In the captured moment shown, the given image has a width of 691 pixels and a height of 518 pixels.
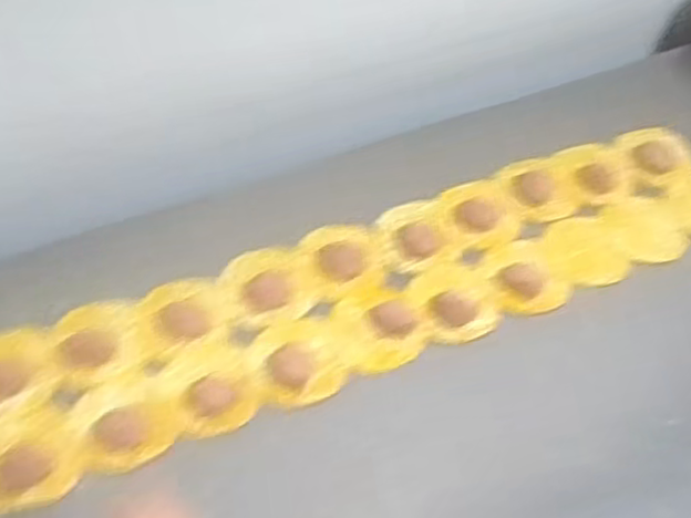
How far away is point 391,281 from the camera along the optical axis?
0.714m

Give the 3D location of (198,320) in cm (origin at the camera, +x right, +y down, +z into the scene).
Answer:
(-12.6, 5.3, 68.4)

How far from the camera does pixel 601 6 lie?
959mm

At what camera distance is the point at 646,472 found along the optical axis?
2.055 feet

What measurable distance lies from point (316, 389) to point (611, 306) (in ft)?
0.894

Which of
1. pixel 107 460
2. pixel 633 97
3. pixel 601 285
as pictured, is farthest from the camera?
pixel 633 97

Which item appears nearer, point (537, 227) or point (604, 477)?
point (604, 477)

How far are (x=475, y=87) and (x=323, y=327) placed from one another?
0.499 m

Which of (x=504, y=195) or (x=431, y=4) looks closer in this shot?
(x=504, y=195)

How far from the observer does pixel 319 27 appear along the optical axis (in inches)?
39.88

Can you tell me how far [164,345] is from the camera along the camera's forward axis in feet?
2.198

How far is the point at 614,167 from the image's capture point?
0.796 meters

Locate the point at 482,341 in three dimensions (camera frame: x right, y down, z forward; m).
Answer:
(0.120, 0.072, 0.681)

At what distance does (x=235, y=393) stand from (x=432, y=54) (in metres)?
0.580

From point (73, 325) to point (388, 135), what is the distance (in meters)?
0.528

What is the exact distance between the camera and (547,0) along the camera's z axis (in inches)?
38.45

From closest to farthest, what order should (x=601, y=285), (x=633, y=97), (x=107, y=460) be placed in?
(x=107, y=460) < (x=601, y=285) < (x=633, y=97)

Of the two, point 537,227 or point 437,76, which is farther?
point 437,76

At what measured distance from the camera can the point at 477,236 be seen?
2.417ft

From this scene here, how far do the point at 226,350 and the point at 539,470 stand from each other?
11.03 inches

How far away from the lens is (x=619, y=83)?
99.2 centimetres

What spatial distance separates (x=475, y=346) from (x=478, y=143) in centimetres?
44.6

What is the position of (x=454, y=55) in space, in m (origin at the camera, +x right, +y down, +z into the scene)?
(0.144, -0.268, 1.028)
